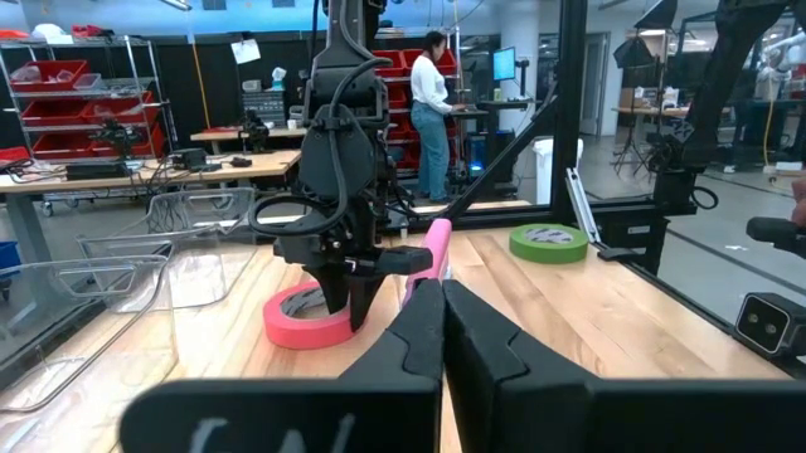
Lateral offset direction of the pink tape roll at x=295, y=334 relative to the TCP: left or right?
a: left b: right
a: left
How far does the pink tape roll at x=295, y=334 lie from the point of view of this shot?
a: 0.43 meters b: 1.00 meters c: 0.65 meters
a: 0.43 meters
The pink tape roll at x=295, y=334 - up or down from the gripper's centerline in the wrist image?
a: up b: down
b: down
